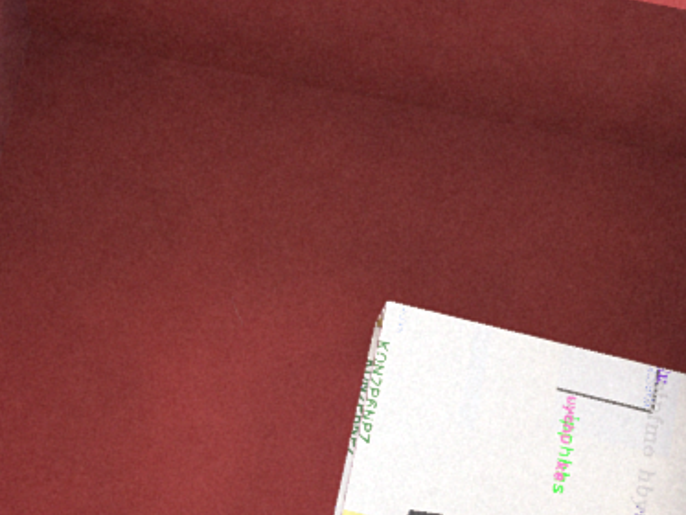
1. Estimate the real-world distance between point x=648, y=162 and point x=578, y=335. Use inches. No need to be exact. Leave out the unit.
3
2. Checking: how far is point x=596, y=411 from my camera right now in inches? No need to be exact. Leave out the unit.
22
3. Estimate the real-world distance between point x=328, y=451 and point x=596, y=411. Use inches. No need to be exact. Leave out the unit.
4
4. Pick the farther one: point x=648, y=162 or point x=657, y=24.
point x=648, y=162
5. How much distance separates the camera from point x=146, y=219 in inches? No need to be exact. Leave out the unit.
23
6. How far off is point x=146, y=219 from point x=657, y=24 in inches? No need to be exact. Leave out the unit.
8
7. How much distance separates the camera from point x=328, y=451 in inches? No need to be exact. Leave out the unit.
23
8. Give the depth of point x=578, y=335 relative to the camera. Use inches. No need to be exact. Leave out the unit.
24
